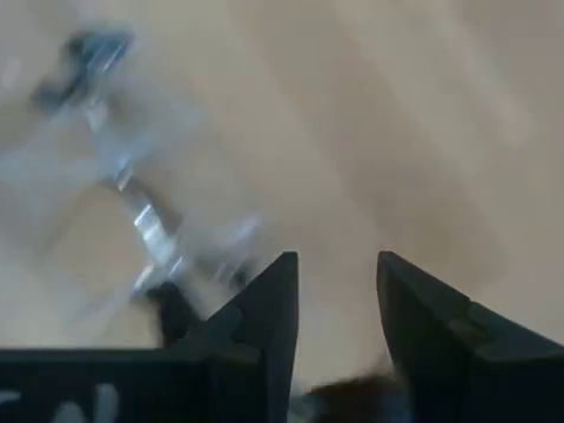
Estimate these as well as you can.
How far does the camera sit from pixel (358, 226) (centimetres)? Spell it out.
twenty-two centimetres
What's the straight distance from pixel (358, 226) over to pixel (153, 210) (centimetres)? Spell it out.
twelve centimetres
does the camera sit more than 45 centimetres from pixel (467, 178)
no
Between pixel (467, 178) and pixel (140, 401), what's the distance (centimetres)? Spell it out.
twenty-one centimetres
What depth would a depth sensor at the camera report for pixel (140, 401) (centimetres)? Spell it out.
four centimetres
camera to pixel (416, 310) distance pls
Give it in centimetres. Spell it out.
eight centimetres
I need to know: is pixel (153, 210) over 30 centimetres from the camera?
no
